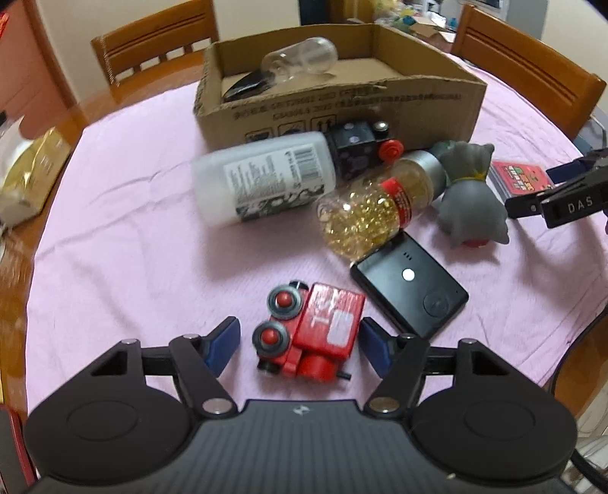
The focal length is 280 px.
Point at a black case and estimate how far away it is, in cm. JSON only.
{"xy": [421, 306], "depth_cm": 15.5}
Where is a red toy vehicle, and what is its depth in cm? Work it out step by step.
Pixel: (309, 335)
Edges: (264, 322), (354, 339)
Size in the image = √((354 - 264)² + (339 - 322)²) = 92 px
Actual size ≈ 4.5 cm
Distance = focal length · actual size / size in the image = 280 · 4.5 / 92 = 13.7 cm
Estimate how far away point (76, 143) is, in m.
0.324
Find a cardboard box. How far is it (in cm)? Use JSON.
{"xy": [442, 105], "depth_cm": 19.2}
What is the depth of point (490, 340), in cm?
14.6
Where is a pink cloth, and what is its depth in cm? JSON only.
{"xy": [129, 261], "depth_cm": 19.4}
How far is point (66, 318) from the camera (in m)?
0.170
